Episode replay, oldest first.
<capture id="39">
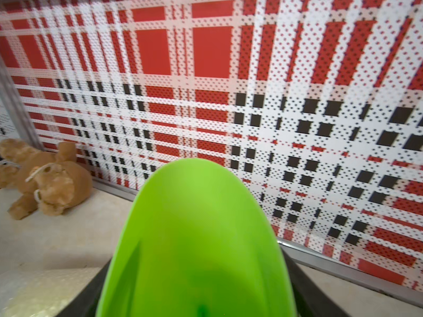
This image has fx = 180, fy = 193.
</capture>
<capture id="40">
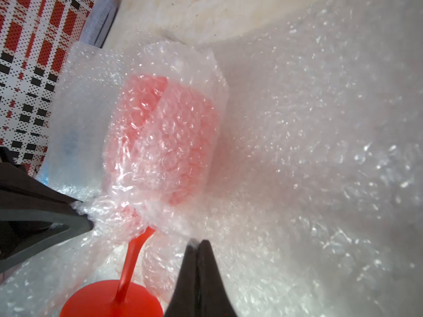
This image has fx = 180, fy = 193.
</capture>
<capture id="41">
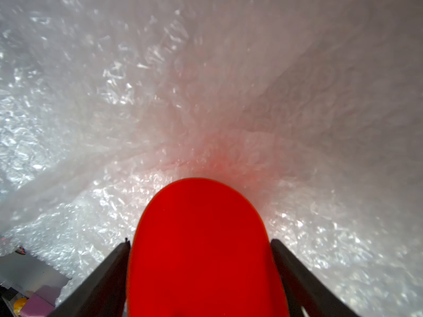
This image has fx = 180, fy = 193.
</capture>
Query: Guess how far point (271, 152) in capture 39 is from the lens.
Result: 358 millimeters.
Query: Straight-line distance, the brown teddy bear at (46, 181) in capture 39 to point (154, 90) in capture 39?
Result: 338 millimeters.
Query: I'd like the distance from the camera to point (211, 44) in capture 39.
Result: 293 millimeters.
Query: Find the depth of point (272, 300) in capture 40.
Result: 151 millimeters.
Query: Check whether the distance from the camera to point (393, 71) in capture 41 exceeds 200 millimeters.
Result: Nope.
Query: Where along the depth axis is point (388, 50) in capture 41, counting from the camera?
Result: 88 millimeters.
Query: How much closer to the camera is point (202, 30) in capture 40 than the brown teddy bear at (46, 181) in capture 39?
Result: 145 millimeters.
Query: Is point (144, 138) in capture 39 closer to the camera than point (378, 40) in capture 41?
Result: Nope.
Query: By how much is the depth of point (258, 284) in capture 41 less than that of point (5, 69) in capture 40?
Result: 360 millimeters.
